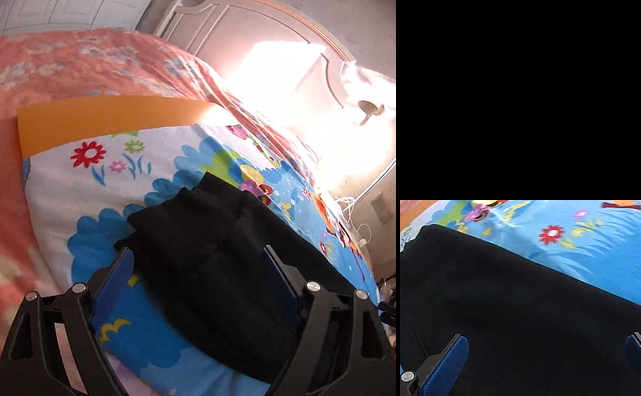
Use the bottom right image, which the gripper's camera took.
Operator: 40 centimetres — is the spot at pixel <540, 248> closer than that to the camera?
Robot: yes
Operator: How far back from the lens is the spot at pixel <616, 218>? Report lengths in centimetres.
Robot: 23.4 centimetres
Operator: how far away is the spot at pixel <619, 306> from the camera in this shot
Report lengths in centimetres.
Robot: 15.4 centimetres
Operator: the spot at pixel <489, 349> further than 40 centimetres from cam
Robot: no
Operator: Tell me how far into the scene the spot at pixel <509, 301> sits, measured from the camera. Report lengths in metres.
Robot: 0.195 metres
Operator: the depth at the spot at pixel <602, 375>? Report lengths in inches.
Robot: 5.1 inches
